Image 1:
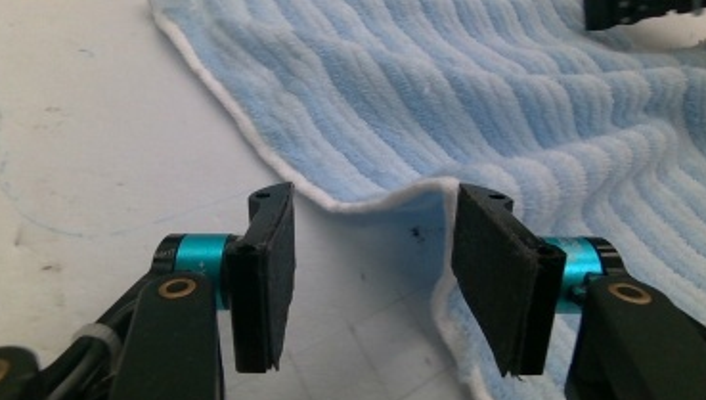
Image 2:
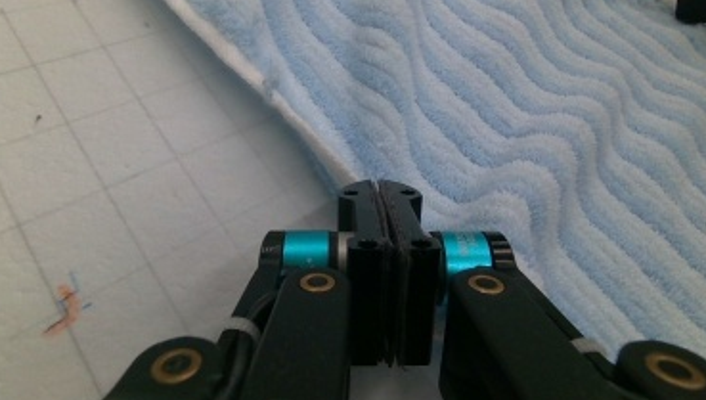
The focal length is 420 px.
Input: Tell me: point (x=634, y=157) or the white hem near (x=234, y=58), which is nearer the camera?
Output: white hem near (x=234, y=58)
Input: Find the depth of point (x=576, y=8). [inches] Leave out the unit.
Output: 8.4
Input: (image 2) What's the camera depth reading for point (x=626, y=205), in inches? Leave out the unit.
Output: 6.0
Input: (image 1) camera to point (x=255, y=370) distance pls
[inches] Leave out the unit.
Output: 2.9
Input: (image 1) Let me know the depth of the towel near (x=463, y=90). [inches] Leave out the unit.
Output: 6.5
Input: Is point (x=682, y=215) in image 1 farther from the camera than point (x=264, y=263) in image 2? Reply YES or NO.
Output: YES.
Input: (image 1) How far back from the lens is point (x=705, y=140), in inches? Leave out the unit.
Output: 8.4
